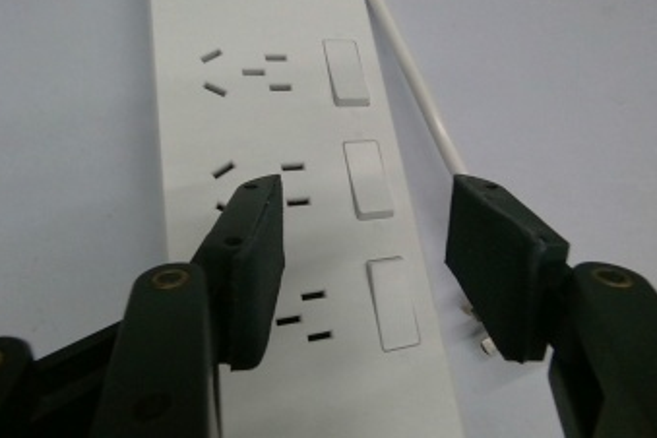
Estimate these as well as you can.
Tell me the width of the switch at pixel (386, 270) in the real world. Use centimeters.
1.3cm
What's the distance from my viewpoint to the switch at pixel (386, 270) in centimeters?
14.3cm
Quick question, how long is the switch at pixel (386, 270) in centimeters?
2.9cm
